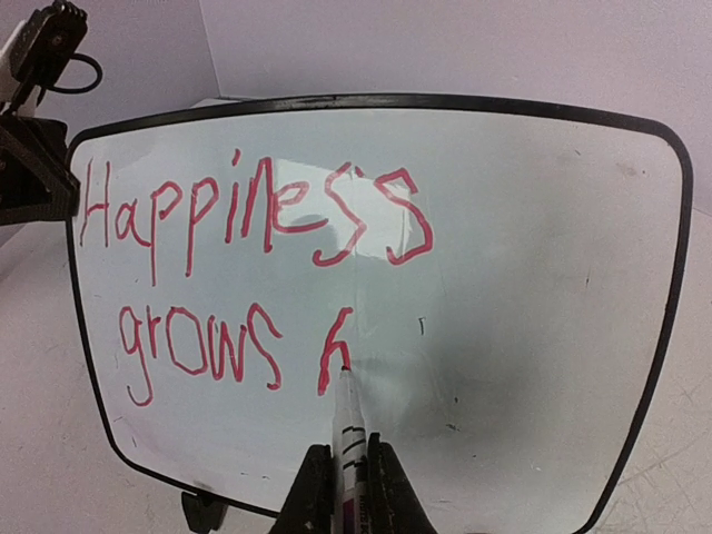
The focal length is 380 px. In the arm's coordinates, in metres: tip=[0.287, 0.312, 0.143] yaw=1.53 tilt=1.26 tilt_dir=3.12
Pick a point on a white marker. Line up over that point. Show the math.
White marker: at (349, 427)
Spot straight below the gripper: (372, 525)
Gap right in the image: about -0.002 m
Gap up in the image: about 0.009 m
Image right, in the arm's axes = (cos(yaw), sin(yaw)) = (cos(1.53), sin(1.53)) = (0.041, 0.999)
Image up, in the arm's axes = (-sin(yaw), cos(yaw)) = (-0.999, 0.041)
Move = gap right * image right + gap up * image up = -0.002 * (0.041, 0.999) + 0.009 * (-0.999, 0.041) = (-0.009, -0.002) m
New position = tip + move = (0.287, 0.312) + (-0.009, -0.002) = (0.278, 0.310) m
Distance to move = sqrt((-0.009)^2 + (-0.002)^2) = 0.009 m
Lined up before the move (within 0.02 m)? 0.009 < 0.02, so yes
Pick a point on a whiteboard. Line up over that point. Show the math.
Whiteboard: at (475, 255)
Spot straight below the gripper: (372, 525)
Gap right in the image: about 0.044 m
Gap up in the image: about 0.065 m
Image right, in the arm's axes = (cos(yaw), sin(yaw)) = (cos(1.53), sin(1.53)) = (0.041, 0.999)
Image up, in the arm's axes = (-sin(yaw), cos(yaw)) = (-0.999, 0.041)
Move = gap right * image right + gap up * image up = 0.044 * (0.041, 0.999) + 0.065 * (-0.999, 0.041) = (-0.063, 0.047) m
New position = tip + move = (0.287, 0.312) + (-0.063, 0.047) = (0.224, 0.359) m
Distance to move = sqrt((-0.063)^2 + 0.047^2) = 0.079 m
Lined up before the move (within 0.02 m)? 0.079 >= 0.02, so no
